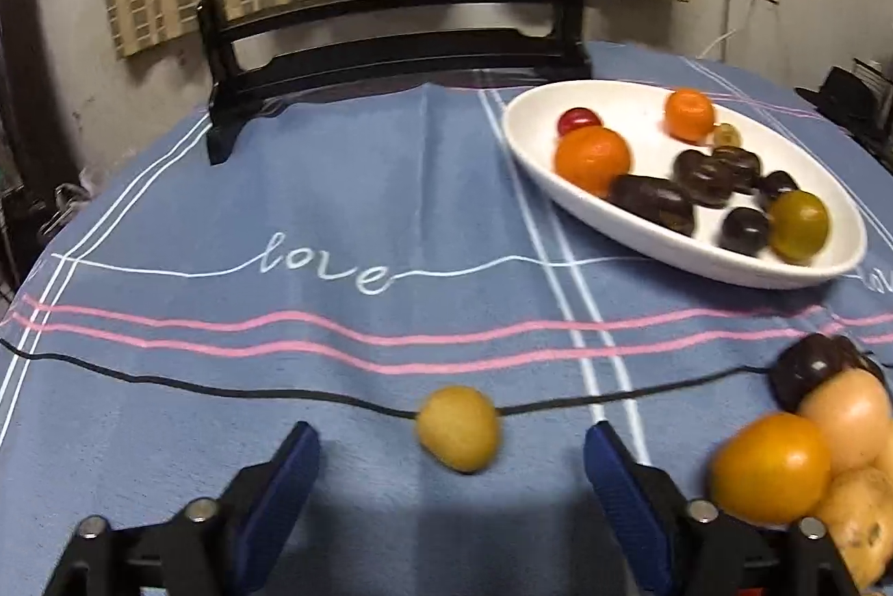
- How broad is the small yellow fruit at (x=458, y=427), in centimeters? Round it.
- Probably around 3 cm.
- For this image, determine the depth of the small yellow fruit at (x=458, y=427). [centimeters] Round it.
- The small yellow fruit at (x=458, y=427) sits about 12 cm away.
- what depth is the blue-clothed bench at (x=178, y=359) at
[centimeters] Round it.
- Estimated at 15 cm.
